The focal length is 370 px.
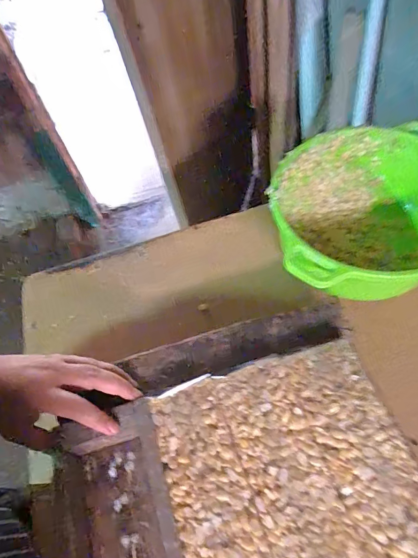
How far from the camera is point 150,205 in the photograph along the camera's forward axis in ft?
6.413

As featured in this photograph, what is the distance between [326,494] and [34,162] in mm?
1633

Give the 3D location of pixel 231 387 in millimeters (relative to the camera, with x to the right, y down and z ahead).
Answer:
(20, 97, 313)

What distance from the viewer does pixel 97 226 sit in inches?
73.81

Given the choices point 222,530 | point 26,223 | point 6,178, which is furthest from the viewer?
point 26,223

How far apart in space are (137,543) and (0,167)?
158.8 cm

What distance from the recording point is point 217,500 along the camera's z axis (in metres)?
0.263

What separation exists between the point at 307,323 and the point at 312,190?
21.3 centimetres

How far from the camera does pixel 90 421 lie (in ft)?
0.962

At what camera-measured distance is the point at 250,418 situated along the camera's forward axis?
0.297 meters

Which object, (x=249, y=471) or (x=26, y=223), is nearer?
(x=249, y=471)

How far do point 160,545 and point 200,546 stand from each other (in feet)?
0.170

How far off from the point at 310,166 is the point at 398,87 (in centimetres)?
55.0

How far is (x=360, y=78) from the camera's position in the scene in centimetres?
87.9

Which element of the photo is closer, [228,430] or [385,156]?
[228,430]

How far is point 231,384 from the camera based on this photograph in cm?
31.5

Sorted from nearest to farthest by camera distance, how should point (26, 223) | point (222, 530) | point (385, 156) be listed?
point (222, 530), point (385, 156), point (26, 223)

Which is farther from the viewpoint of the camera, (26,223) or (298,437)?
(26,223)

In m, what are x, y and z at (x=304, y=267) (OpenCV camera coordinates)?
(0.093, -0.008, 0.361)

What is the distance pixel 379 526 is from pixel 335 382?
4.33 inches

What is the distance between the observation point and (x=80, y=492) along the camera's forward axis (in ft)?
0.998

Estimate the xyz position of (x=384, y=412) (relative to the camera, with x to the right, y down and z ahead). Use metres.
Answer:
(0.144, 0.111, 0.289)

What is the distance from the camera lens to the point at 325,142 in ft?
1.489
